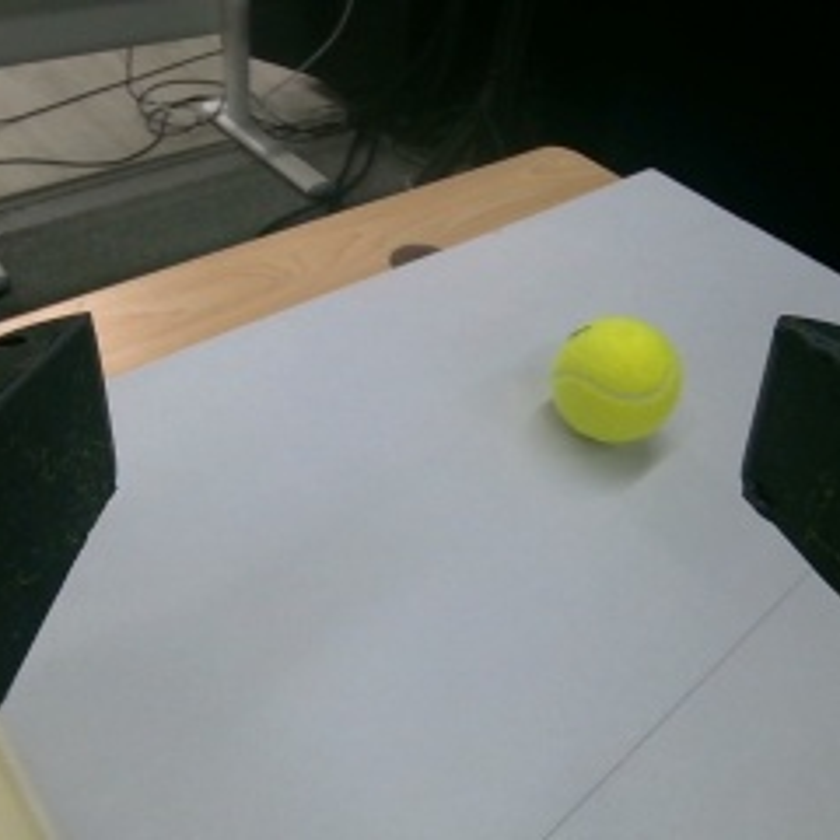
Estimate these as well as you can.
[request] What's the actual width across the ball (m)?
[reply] 0.062 meters.
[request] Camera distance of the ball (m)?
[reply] 0.371 meters.
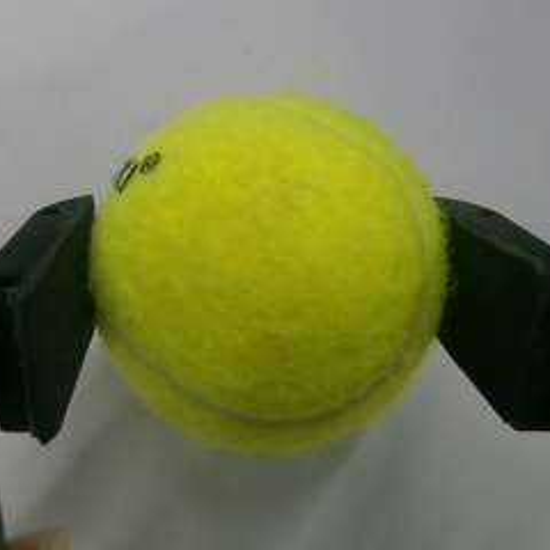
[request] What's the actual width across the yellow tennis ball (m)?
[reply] 0.069 meters.
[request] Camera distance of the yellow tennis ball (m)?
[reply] 0.081 meters.
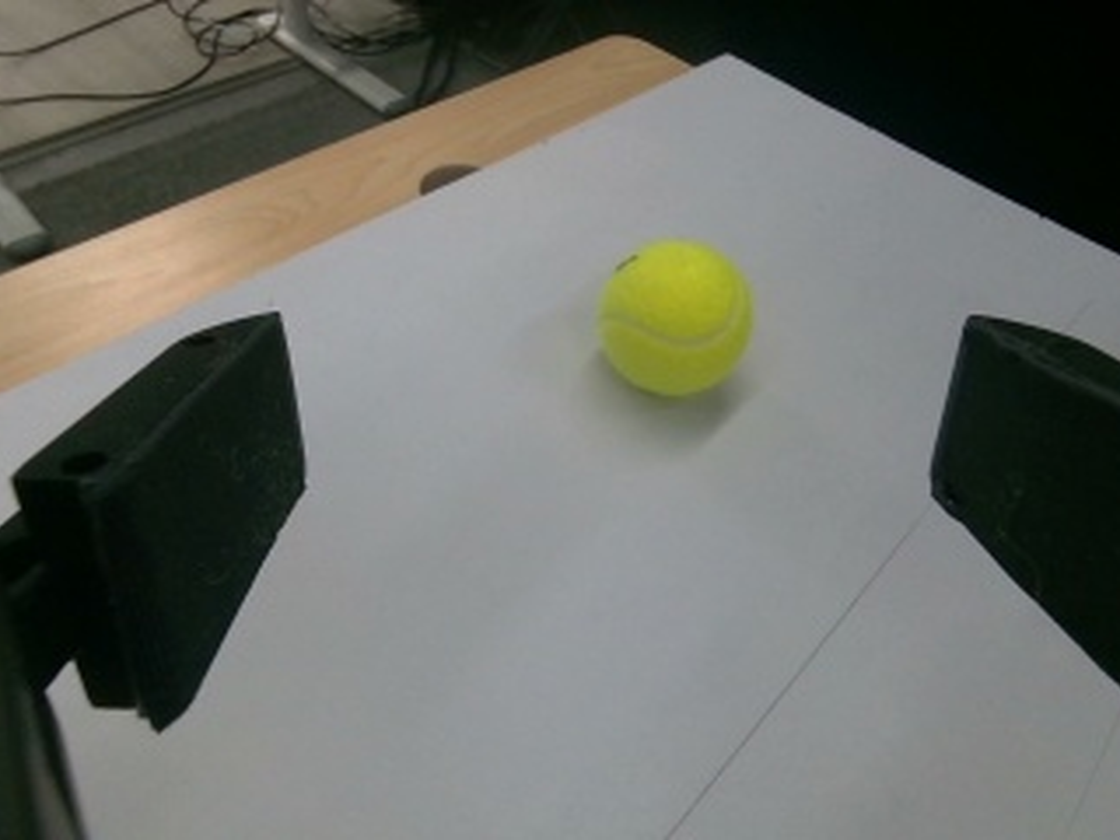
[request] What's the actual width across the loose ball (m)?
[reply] 0.061 meters.
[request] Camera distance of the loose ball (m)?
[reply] 0.298 meters.
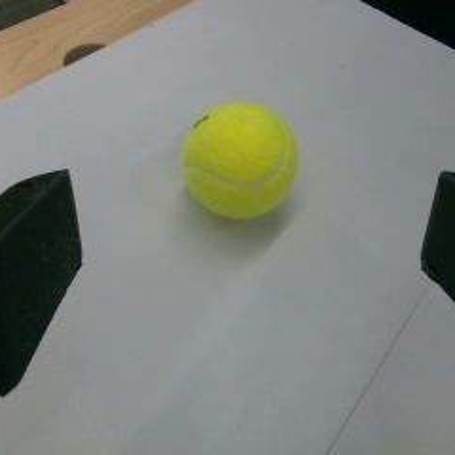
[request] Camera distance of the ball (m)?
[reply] 0.207 meters.
